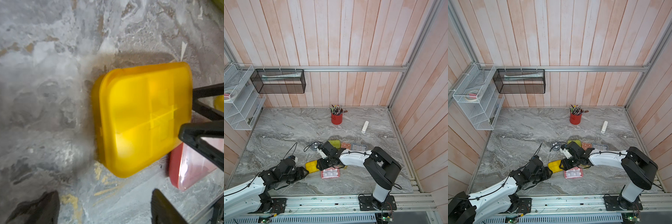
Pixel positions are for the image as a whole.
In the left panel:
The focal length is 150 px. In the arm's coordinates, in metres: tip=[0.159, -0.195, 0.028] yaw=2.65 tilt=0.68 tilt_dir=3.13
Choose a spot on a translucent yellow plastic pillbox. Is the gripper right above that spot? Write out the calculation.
Translucent yellow plastic pillbox: at (142, 117)
Spot straight below the gripper: (91, 182)
Offset right in the image ≈ 0.030 m
Offset up in the image ≈ 0.044 m
Image right, in the arm's axes = (cos(yaw), sin(yaw)) = (cos(2.65), sin(2.65)) = (-0.882, 0.472)
Image up, in the arm's axes = (-sin(yaw), cos(yaw)) = (-0.472, -0.882)
Move = offset right * image right + offset up * image up = 0.030 * (-0.882, 0.472) + 0.044 * (-0.472, -0.882) = (-0.047, -0.025) m
Goal = tip + move = (0.159, -0.195) + (-0.047, -0.025) = (0.112, -0.220) m
Length of the move = sqrt((-0.047)^2 + (-0.025)^2) = 0.053 m
Lined up (within 0.02 m)? 0.053 >= 0.02, so no
